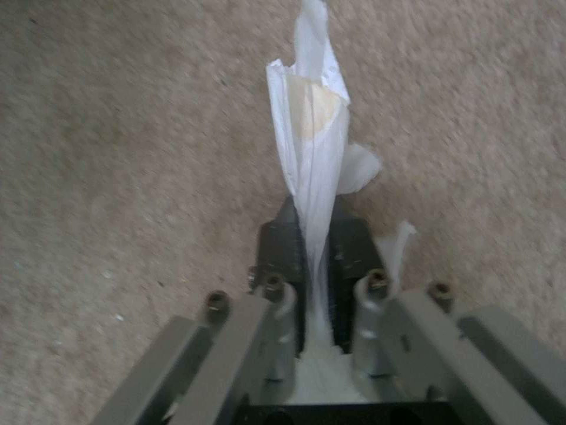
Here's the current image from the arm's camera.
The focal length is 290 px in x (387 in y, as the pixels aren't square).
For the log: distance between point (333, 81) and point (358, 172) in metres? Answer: 0.033
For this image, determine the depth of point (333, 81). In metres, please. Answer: 0.129
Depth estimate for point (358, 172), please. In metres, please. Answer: 0.129
